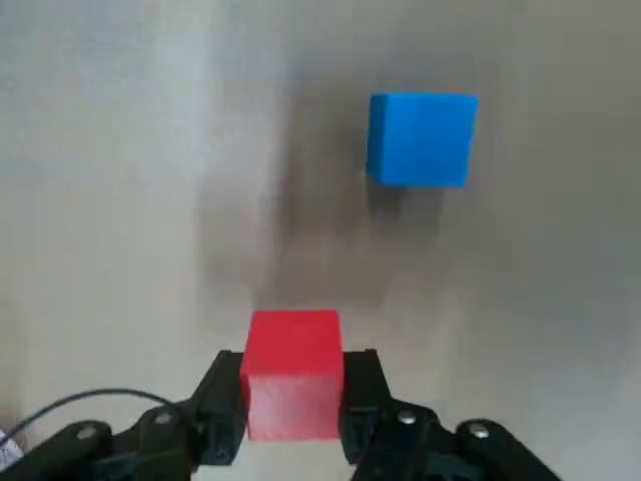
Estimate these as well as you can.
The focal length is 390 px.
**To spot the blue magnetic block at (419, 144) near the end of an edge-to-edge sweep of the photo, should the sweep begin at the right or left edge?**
left

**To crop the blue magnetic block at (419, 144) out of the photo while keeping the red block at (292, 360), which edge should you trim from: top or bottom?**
top

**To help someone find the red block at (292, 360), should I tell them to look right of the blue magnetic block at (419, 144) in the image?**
no

